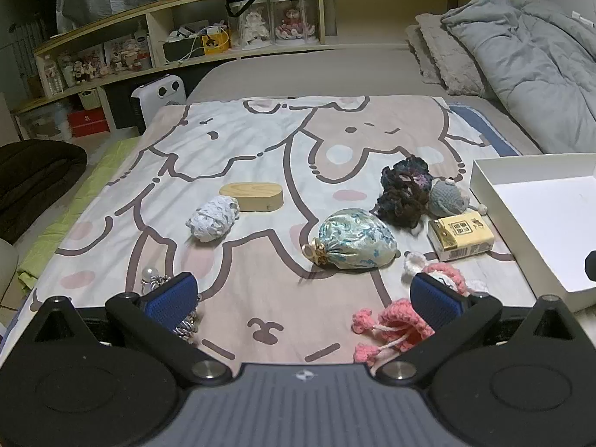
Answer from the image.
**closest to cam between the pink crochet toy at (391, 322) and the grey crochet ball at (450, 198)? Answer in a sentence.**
Of the pink crochet toy at (391, 322) and the grey crochet ball at (450, 198), the camera is closer to the pink crochet toy.

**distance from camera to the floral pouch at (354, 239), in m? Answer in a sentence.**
The floral pouch at (354, 239) appears at a camera distance of 0.343 m.

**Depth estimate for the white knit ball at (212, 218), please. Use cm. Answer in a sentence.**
Seen from the camera, the white knit ball at (212, 218) lies at a depth of 37.8 cm.

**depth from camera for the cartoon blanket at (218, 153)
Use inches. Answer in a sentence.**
The distance from the camera to the cartoon blanket at (218, 153) is 22.9 in.

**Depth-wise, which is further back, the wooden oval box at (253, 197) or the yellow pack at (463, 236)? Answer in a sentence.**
Measured from the camera, the farther of the wooden oval box at (253, 197) and the yellow pack at (463, 236) is the wooden oval box.

